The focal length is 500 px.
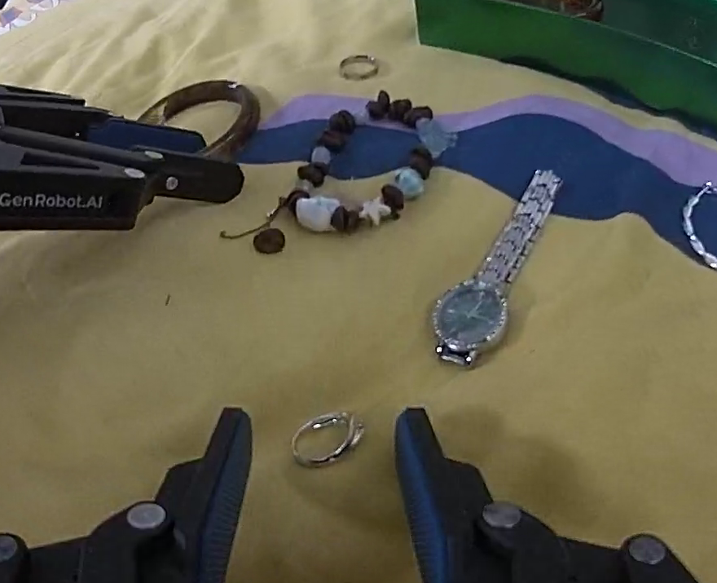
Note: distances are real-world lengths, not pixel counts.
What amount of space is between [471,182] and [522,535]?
0.438 feet

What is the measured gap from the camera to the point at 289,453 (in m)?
0.13

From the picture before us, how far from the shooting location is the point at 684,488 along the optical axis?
105mm

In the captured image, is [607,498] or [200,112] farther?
[200,112]

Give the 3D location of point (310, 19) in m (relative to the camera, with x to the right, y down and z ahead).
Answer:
(-0.028, -0.173, 0.286)

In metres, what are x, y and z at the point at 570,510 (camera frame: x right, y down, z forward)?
(0.054, 0.054, 0.109)

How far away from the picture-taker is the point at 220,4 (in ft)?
1.06

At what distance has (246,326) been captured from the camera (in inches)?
6.26

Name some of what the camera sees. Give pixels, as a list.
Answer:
- small ring [328,439]

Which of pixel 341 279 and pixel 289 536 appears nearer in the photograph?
pixel 289 536

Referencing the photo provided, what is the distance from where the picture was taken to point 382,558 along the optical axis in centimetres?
11.1

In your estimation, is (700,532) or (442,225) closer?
(700,532)

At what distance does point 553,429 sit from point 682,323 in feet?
0.19

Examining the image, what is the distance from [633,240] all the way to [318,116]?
14.5 cm

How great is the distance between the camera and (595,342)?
5.36 inches

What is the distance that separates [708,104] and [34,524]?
31.5 centimetres

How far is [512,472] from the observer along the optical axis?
0.12 m

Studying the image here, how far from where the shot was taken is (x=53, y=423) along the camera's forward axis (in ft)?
0.48
